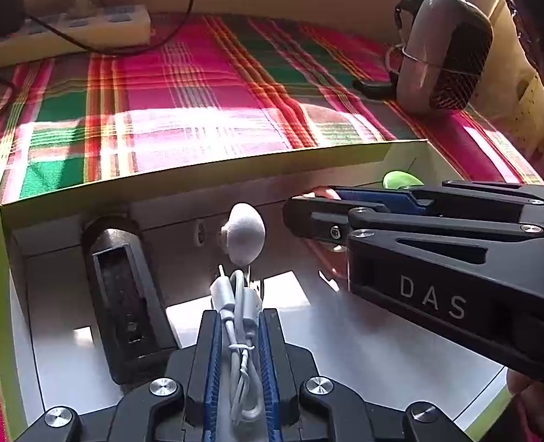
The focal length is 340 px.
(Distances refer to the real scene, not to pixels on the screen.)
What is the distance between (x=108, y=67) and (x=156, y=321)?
0.782 ft

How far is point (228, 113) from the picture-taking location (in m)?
0.234

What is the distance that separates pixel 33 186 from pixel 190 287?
0.344ft

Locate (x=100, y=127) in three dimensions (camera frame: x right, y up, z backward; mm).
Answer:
(-107, 61, -192)

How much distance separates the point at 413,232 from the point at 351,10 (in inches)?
19.91

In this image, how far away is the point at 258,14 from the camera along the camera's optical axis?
428 millimetres

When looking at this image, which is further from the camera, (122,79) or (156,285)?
(122,79)

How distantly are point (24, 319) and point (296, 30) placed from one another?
1.499 feet

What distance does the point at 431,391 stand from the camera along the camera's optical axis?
13.4 centimetres

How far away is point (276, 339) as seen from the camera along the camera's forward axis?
0.323 ft

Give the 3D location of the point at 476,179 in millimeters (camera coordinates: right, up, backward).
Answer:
(188, 39, -273)

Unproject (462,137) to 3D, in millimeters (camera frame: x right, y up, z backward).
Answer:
(213, 93, -331)

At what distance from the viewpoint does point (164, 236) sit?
5.91 inches

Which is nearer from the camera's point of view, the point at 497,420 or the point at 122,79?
the point at 497,420

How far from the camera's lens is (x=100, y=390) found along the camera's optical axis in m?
0.101

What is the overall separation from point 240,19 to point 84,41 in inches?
8.87

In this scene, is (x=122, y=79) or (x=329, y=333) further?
(x=122, y=79)

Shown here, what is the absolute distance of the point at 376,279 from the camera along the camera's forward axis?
0.092 m

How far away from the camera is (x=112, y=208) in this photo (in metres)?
0.130

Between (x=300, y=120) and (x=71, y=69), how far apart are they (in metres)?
0.199

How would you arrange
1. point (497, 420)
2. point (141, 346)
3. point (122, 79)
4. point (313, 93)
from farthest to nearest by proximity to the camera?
point (313, 93) > point (122, 79) > point (497, 420) > point (141, 346)

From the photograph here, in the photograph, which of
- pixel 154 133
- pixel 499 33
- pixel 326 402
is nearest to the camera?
pixel 326 402

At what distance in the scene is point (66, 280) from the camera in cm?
12.4
